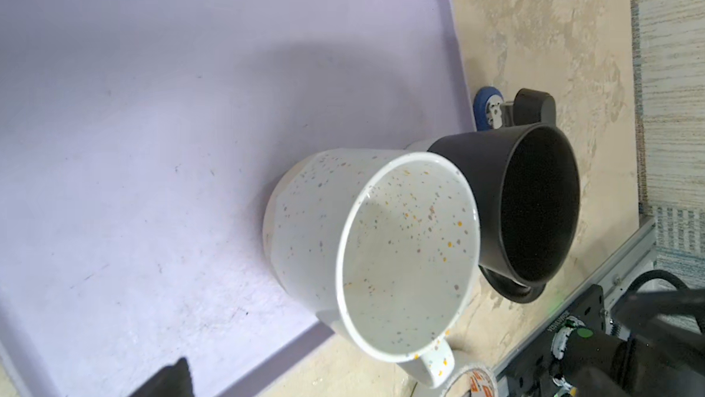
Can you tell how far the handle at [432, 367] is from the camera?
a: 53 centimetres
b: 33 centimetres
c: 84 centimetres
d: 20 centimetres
d: 20 centimetres
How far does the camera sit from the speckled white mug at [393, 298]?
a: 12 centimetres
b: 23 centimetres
b: 23 centimetres
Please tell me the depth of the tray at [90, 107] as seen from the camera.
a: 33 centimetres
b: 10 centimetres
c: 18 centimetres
c: 18 centimetres
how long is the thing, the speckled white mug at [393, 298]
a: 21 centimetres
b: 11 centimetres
b: 11 centimetres
